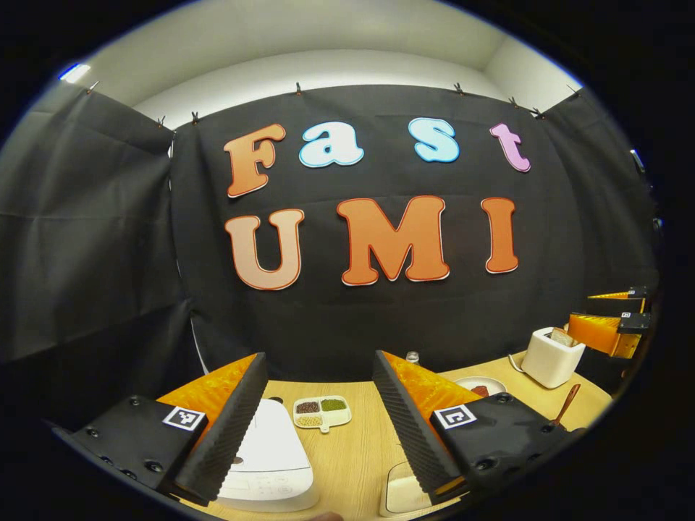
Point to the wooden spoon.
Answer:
(565, 405)

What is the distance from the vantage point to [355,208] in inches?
30.33

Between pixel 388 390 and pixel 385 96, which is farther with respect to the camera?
pixel 385 96

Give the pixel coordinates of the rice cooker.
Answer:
(268, 463)

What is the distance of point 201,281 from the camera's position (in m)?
0.89

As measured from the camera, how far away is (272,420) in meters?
0.34

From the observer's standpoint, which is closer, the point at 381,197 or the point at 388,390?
the point at 388,390

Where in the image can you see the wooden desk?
(352, 449)

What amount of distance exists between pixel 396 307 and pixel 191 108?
160.8cm

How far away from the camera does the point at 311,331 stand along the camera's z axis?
0.82 meters

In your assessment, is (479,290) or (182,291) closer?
(479,290)

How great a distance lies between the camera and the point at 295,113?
2.669 ft

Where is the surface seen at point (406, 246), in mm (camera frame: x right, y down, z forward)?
(196, -53, 747)

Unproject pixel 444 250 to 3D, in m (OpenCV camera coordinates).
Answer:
(0.326, -0.040, 0.730)

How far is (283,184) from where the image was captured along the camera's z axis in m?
0.82

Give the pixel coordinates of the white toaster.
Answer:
(551, 356)

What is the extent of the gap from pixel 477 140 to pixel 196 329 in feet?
5.07

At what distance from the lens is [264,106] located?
835 millimetres

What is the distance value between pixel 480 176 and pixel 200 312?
52.78 inches

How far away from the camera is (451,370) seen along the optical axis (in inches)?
27.78

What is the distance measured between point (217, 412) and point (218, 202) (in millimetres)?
1028
